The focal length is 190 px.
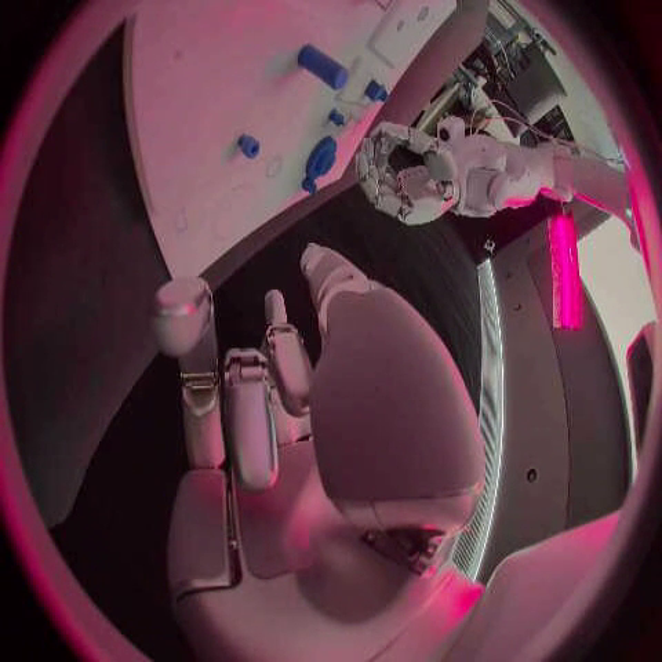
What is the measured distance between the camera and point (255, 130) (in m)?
0.12

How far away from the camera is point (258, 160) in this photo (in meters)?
0.15

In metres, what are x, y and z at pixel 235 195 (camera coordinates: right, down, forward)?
(-0.095, -0.111, 0.159)

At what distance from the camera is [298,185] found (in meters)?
0.26

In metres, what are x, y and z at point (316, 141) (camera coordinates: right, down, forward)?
(-0.014, -0.204, 0.202)

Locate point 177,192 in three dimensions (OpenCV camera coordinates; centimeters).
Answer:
(-11.1, -8.2, 9.6)

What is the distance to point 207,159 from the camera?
10.0cm

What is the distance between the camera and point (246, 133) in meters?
0.11

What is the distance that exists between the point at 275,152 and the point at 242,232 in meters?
0.10

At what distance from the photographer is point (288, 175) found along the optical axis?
217 millimetres

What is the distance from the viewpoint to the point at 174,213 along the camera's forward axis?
107 mm

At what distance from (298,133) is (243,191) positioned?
8.2 centimetres

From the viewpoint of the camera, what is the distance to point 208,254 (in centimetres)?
18.8

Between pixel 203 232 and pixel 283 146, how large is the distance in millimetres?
113

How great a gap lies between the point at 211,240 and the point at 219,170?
0.245ft

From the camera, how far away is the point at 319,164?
239 mm

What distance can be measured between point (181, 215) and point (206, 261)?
8.2 cm
